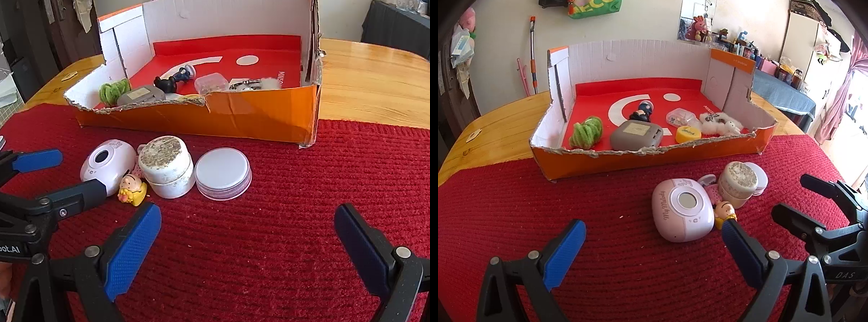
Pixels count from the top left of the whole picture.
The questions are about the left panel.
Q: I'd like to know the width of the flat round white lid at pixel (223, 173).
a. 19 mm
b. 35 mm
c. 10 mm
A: b
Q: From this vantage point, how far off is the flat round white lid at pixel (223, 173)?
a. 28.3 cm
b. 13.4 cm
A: b
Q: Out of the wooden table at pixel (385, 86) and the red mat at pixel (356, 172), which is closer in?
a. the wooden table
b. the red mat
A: b
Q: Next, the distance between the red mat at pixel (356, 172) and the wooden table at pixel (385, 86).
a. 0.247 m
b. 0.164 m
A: b
